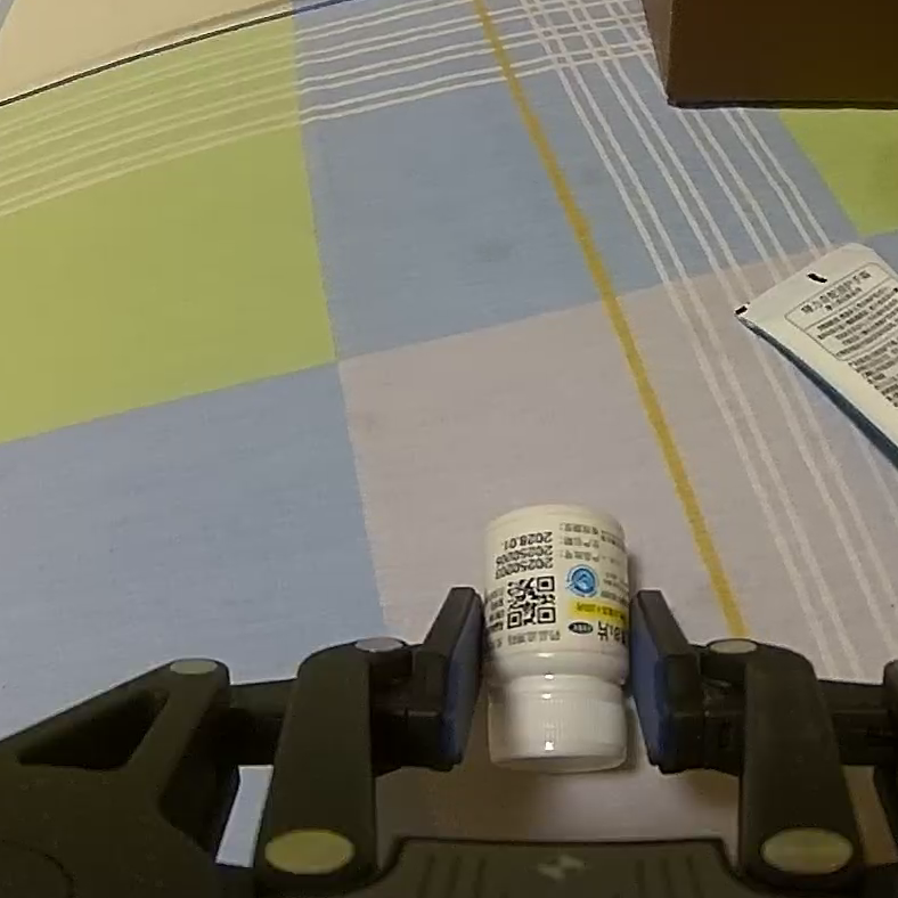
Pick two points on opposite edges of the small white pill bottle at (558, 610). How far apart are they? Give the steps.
Physical size ≈ 4.8 cm
Endpoints: (558, 505), (558, 773)
Apparent size = 773 - 505 = 268 px
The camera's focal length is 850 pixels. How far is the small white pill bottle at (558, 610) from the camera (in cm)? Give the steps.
Depth = focal length · physical size / apparent size = 850 · 4.8 / 268 = 15.2 cm
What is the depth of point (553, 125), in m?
0.254
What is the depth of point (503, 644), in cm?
14.3
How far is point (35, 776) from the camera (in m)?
0.061
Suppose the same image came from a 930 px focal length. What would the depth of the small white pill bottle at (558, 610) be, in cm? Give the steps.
Depth = focal length · physical size / apparent size = 930 · 4.8 / 268 = 16.7 cm
